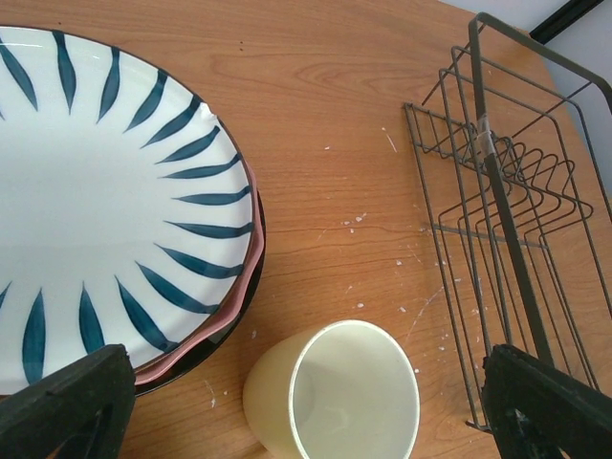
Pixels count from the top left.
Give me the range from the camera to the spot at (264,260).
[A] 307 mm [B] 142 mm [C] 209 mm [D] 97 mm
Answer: [A] 307 mm
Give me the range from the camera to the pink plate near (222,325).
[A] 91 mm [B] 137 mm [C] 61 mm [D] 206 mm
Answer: [D] 206 mm
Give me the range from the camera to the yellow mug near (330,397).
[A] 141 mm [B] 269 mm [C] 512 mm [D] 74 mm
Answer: [B] 269 mm
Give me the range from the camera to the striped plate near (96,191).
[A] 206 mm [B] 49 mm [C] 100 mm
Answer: [A] 206 mm
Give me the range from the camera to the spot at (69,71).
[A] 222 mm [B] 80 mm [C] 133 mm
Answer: [A] 222 mm
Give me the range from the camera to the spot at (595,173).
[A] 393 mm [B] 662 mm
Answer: [B] 662 mm
